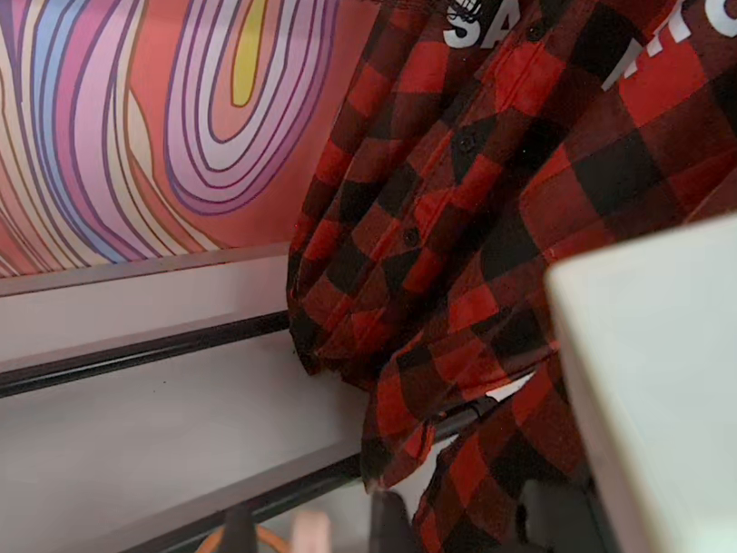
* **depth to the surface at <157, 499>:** 48 centimetres
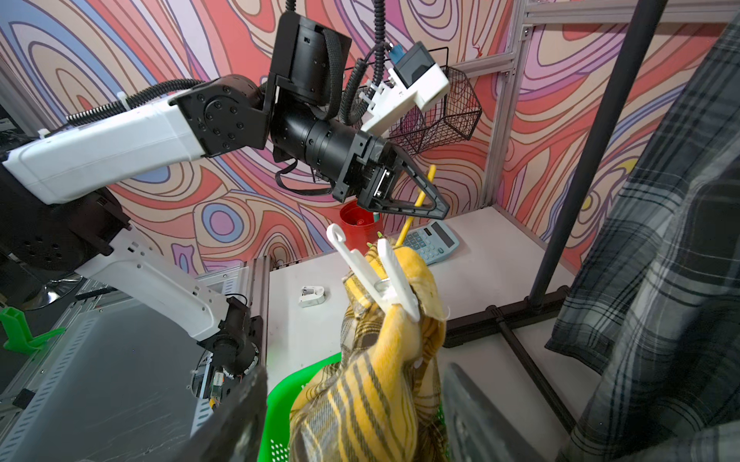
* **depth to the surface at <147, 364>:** 57 centimetres
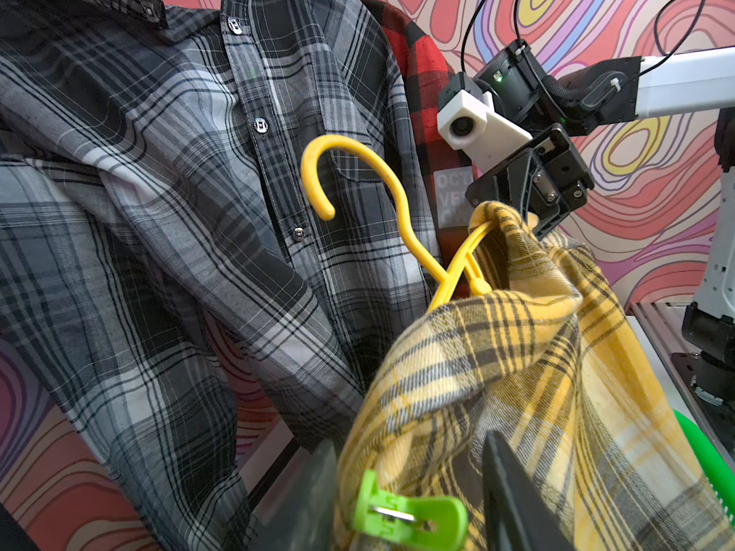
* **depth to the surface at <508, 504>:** 6 centimetres
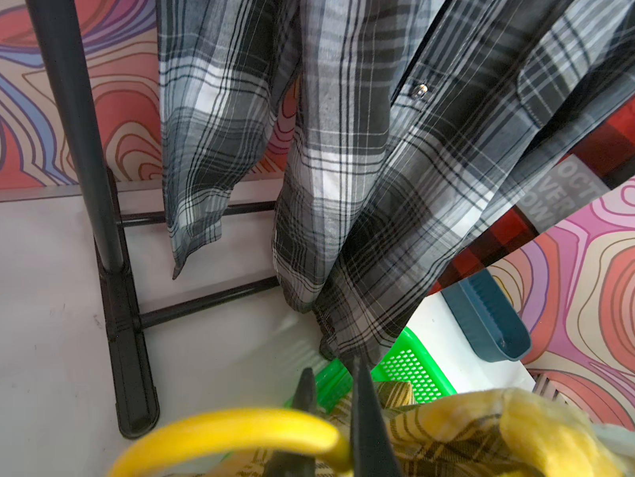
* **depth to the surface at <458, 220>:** 25 centimetres
